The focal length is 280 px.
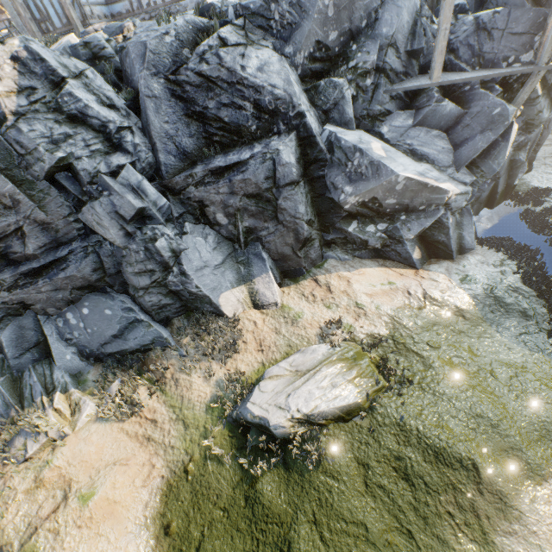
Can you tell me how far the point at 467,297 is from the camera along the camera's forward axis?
10.1 m

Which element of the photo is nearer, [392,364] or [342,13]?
[392,364]

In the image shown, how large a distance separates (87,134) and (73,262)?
3.58m

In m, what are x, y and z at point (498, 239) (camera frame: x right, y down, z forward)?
(10.61, -1.75, 13.18)

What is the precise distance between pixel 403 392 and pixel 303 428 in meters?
2.85

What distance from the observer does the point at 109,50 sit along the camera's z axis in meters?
8.47

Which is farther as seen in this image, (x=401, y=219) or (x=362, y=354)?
(x=401, y=219)

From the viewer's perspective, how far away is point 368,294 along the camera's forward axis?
9891 millimetres

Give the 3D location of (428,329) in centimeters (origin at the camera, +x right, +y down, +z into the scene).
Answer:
(496, 173, 900)

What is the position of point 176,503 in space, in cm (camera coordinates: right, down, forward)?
(-224, 511, 621)

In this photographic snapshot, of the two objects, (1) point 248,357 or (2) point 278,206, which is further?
(2) point 278,206

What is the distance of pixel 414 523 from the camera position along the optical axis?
18.7 ft

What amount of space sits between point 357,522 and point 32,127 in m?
11.6

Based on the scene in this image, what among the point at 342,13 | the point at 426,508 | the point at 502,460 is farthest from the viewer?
the point at 342,13

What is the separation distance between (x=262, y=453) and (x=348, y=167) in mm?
8981

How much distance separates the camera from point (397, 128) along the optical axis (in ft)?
37.1

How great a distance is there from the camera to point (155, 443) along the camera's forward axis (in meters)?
7.03

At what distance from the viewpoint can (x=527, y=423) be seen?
675 centimetres

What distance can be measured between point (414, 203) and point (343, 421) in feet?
26.9

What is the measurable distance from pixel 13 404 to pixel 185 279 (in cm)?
558

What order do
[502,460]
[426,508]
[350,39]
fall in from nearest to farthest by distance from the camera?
1. [426,508]
2. [502,460]
3. [350,39]

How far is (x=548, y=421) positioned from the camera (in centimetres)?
673

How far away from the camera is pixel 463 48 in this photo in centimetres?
1071
